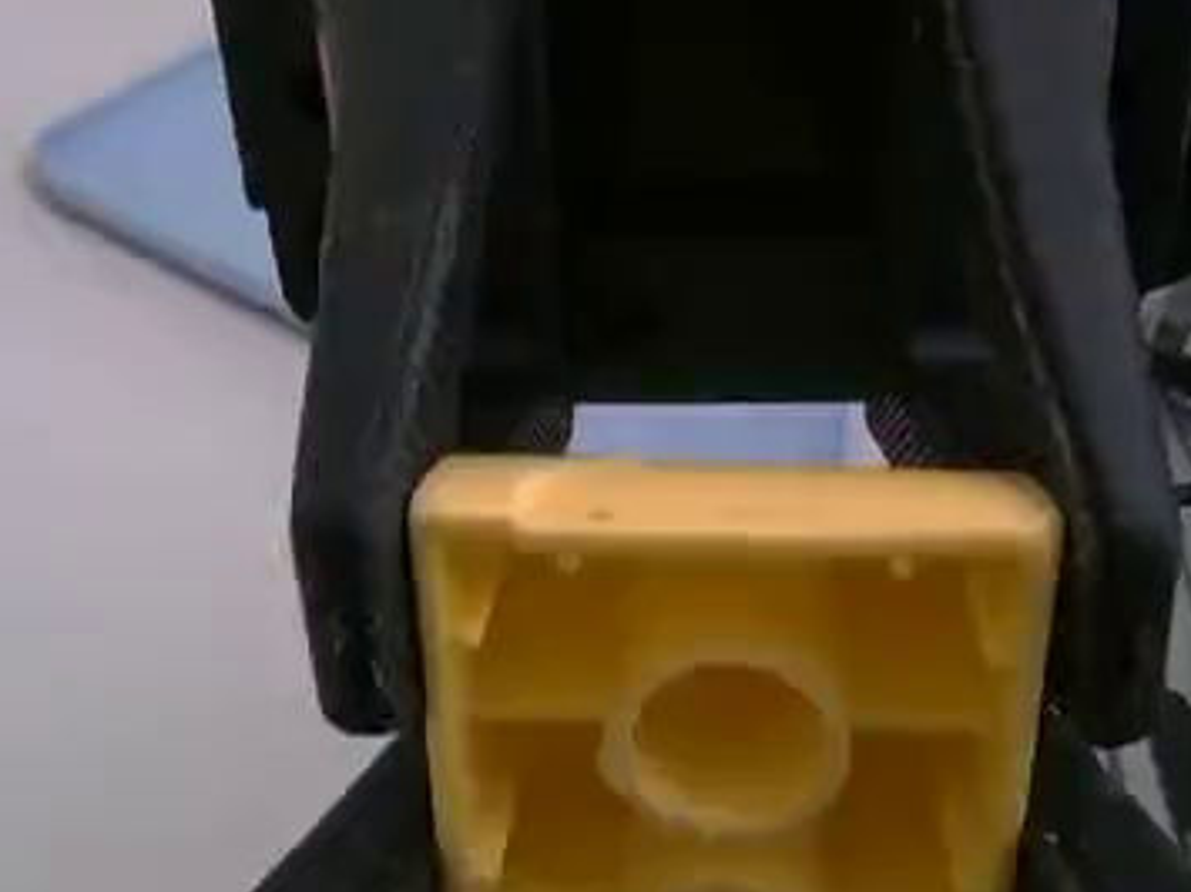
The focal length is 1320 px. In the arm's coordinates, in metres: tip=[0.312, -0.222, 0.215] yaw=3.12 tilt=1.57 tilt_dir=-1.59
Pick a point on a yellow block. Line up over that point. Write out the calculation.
Yellow block: at (736, 632)
Going straight down, the gripper lands at: (730, 746)
Error right in the picture ≈ -0.012 m
Error up in the picture ≈ -0.020 m (measured parallel to the ground, though from here the point appears above the landing spot)
Picture right, in the arm's axes = (cos(yaw), sin(yaw)) = (cos(3.12), sin(3.12)) = (-1.000, 0.022)
Picture up, in the arm's axes = (-sin(yaw), cos(yaw)) = (-0.022, -1.000)
Move = error right × picture right + error up × picture up = -0.012 × (-1.000, 0.022) + (-0.020) × (-0.022, -1.000) = (0.012, 0.020) m
Goal = tip + move = (0.312, -0.222) + (0.012, 0.020) = (0.324, -0.202) m
Distance to move = √(0.012² + 0.020²) = 0.023 m
Already lined up (within 0.02 m)? 0.023 ≥ 0.02, so no
